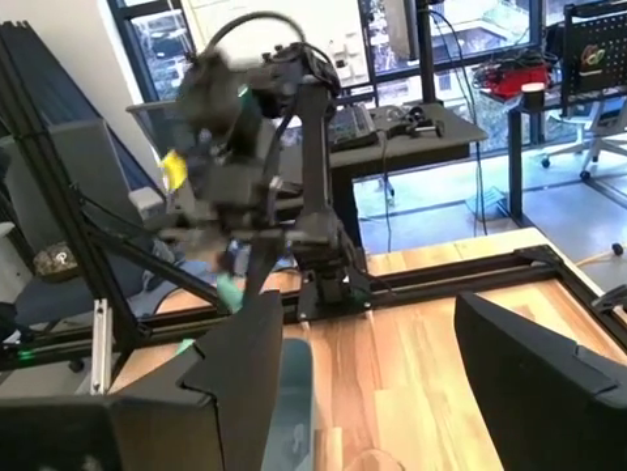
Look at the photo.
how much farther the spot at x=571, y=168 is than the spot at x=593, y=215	70 centimeters.
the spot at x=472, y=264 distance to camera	73 centimeters.
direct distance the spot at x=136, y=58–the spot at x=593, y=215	347 centimeters.
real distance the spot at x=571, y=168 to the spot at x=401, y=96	146 centimeters.
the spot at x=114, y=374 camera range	70 centimeters.
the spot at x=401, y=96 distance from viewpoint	339 centimeters.
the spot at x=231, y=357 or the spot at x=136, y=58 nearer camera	The spot at x=231, y=357.
